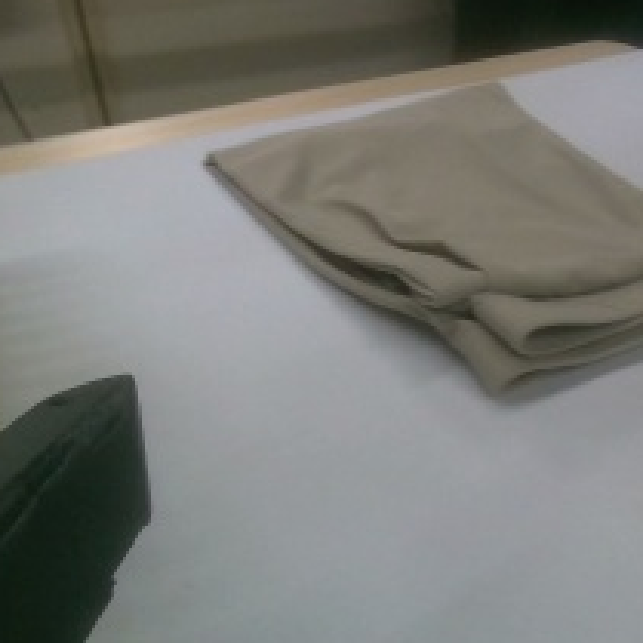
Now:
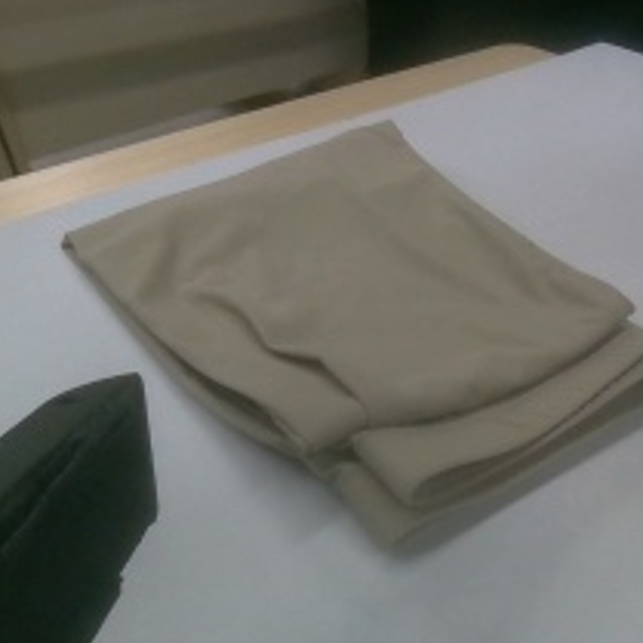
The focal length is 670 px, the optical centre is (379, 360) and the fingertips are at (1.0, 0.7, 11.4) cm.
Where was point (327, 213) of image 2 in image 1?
[441, 149]
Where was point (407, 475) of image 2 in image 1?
[519, 326]
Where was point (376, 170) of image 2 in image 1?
[485, 119]
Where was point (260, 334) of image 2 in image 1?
[385, 230]
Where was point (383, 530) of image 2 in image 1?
[493, 376]
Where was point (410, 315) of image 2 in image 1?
[517, 227]
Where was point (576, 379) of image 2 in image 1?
out of view
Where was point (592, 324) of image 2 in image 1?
out of view
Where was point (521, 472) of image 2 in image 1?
[617, 346]
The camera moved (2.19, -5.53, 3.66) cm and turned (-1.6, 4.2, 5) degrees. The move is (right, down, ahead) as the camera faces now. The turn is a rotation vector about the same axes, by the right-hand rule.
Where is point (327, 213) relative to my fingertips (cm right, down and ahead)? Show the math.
Match in image 1: (441, 149)
Lens distortion: small
With the camera's turn undone = (441, 149) rotated by (1.6, -4.2, -5) degrees = (373, 126)
Parallax in y = 126 - 213 = -87 px
Pixels from centre = 126 - 360 = -234 px
Depth = (focal length * move down - pixels from centre * move ahead) / parallax = (670 * (-5.53) - (-234) * 3.66) / (-87) = (-3705.1 - (-856.44)) / (-87) = -2848.66 / (-87) = 32.7 cm
Right of the camera = (x - centre x) * depth / focal length = (327 - 379) * 32.7 / 670 = -2.5 cm
Down from the camera = (y - centre y) * depth / focal length = (213 - 360) * 32.7 / 670 = -7.2 cm
From the fingertips = (right, down, depth) - fingertips = (-2.5, -7.2, 32.7) - (1.0, 0.7, 11.4) = (-3.5, -7.9, 21.3) cm
Between the fingers? no
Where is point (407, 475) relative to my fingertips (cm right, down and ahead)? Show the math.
Match in image 1: (519, 326)
Lens distortion: small
With the camera's turn undone = (519, 326) rotated by (1.6, -4.2, -5) degrees = (464, 298)
Parallax in y = 298 - 475 = -177 px
Pixels from centre = 298 - 360 = -62 px
Depth = (focal length * move down - pixels from centre * move ahead) / parallax = (670 * (-5.53) - (-62) * 3.66) / (-177) = (-3705.1 - (-226.92)) / (-177) = -3478.18 / (-177) = 19.7 cm
Right of the camera = (x - centre x) * depth / focal length = (407 - 379) * 19.7 / 670 = 0.8 cm
Down from the camera = (y - centre y) * depth / focal length = (475 - 360) * 19.7 / 670 = 3.4 cm
From the fingertips = (right, down, depth) - fingertips = (0.8, 3.4, 19.7) - (1.0, 0.7, 11.4) = (-0.2, 2.7, 8.3) cm
Between the fingers? no
